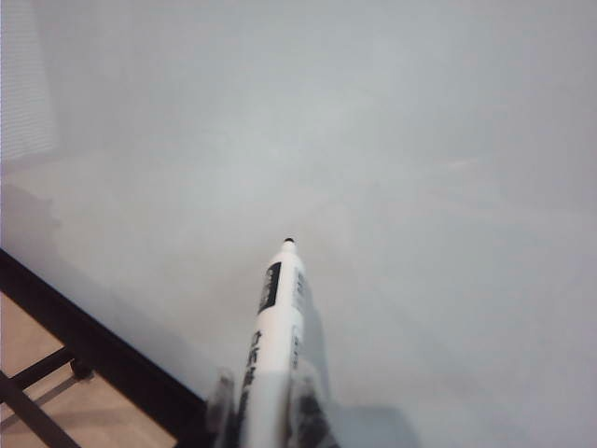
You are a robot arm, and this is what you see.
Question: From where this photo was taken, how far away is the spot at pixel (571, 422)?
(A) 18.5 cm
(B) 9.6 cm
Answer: A

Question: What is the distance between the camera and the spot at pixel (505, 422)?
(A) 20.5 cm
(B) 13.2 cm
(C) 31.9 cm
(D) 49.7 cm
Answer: A

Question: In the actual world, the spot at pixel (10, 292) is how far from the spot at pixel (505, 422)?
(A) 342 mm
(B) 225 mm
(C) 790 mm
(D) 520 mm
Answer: D

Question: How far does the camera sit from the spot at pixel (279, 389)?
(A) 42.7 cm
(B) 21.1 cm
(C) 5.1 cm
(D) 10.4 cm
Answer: D

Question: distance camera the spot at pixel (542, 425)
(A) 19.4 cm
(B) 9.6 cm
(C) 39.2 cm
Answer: A

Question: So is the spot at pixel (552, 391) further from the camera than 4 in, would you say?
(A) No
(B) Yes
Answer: B

